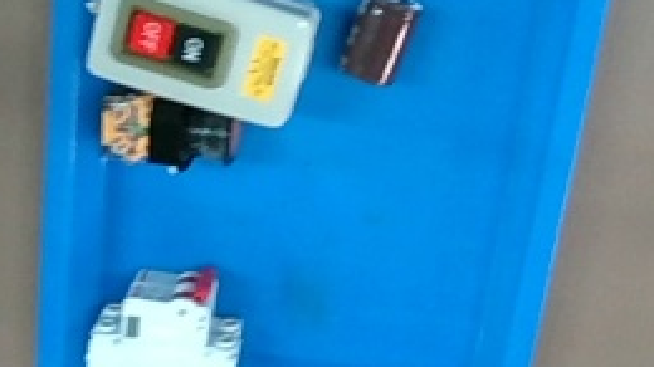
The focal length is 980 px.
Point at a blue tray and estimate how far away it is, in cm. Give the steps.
Pixel: (378, 232)
Endpoints: (50, 118), (566, 185)
Apparent span = √((566 - 50)² + (185 - 118)²) = 520 px
Real span ≈ 26.1 cm
Depth = focal length × real span / apparent span = 980 × 26.1 / 520 = 49.2 cm
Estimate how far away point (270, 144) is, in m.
0.52
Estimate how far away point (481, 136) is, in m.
0.51
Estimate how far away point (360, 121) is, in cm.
51.1
